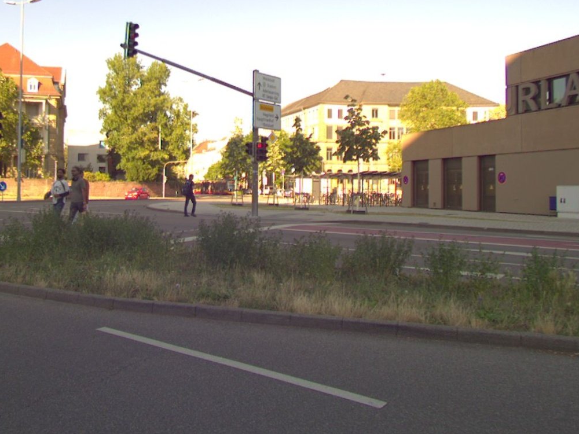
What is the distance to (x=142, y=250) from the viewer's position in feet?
31.0

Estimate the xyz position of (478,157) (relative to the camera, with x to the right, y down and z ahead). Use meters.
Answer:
(9.67, -3.07, 31.77)

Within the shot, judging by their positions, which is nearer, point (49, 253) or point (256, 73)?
point (49, 253)

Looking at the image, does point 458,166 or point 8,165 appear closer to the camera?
point 458,166

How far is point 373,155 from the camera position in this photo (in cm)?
2882

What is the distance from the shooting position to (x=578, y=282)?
305 inches

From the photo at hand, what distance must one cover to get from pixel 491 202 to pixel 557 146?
5.27 m

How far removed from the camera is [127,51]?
1751 centimetres

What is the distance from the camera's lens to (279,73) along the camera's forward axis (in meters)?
25.4

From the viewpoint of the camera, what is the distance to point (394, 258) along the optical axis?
9078 mm

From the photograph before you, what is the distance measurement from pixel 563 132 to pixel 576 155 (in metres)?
1.20

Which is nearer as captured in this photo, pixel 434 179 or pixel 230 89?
pixel 230 89

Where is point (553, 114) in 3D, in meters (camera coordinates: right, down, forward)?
(11.42, -4.48, 27.15)

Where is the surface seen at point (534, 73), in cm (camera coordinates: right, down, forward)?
(1105, -646, 2797)

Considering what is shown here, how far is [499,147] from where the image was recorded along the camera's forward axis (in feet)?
99.0

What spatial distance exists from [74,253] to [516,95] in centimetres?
2463

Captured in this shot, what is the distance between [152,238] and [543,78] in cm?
2319

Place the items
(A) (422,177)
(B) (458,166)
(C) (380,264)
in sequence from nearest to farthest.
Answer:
(C) (380,264)
(B) (458,166)
(A) (422,177)

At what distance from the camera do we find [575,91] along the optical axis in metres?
26.0

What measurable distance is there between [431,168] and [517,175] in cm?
683

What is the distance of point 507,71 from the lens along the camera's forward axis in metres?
29.5

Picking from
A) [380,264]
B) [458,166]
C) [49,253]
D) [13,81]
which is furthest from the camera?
[13,81]

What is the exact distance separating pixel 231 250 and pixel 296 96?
17.5 metres
